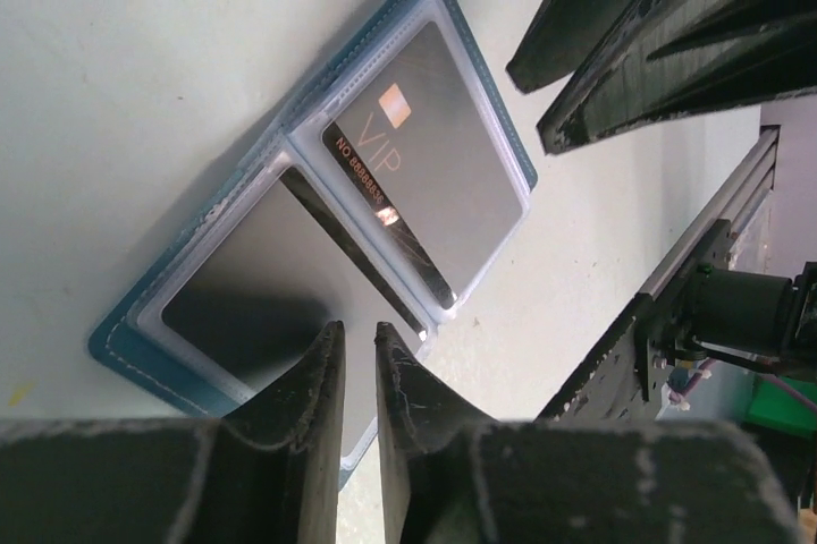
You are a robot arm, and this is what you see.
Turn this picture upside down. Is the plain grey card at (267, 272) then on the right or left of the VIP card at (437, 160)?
Right.

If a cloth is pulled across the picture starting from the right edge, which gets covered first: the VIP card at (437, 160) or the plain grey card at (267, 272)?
The VIP card.

